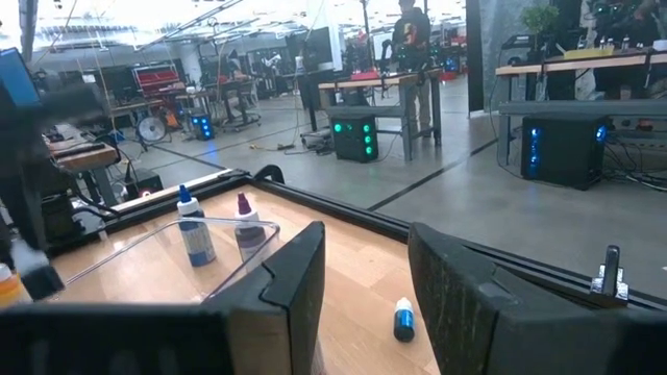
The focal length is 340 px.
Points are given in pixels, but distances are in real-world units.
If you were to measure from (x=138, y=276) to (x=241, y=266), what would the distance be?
0.553 feet

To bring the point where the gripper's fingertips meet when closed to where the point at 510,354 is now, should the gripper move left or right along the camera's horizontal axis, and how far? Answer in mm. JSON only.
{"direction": "right", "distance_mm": 19}

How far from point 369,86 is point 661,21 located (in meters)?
2.070

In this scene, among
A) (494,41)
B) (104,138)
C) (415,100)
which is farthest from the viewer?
(494,41)

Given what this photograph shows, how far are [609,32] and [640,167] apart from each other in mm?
1002

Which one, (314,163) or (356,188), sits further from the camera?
(314,163)

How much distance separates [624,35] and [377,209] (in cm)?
203.2

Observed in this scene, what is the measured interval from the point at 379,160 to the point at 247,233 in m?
3.214

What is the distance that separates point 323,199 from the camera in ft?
2.038

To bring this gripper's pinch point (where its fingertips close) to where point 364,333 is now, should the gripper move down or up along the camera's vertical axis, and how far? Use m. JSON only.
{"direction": "down", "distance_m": 0.122}

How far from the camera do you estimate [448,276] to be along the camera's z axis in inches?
3.00

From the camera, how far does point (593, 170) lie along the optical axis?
2.232m

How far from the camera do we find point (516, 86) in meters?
2.764

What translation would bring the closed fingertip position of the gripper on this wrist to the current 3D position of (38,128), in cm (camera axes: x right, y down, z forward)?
(-22.4, -6.0, 13.2)

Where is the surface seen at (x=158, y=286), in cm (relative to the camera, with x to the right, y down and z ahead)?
(-23.4, 13.7, 44.9)

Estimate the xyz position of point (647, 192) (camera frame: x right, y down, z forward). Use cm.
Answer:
(203.9, 4.4, 214.5)

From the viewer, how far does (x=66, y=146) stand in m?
1.899

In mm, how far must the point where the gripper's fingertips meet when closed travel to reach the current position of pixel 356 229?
410

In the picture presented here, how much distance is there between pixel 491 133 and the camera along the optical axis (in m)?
3.840

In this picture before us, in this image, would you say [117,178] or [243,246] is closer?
[243,246]

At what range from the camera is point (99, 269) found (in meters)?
0.521

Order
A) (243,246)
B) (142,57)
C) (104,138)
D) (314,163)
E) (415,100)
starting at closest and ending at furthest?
1. (243,246)
2. (104,138)
3. (415,100)
4. (314,163)
5. (142,57)

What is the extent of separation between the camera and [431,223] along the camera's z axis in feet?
7.148

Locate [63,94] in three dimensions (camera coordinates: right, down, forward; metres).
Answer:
(-0.195, -0.066, 0.241)

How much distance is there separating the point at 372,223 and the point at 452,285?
1.436 feet

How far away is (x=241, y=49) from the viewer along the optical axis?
5.063m

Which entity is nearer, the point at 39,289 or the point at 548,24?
the point at 39,289
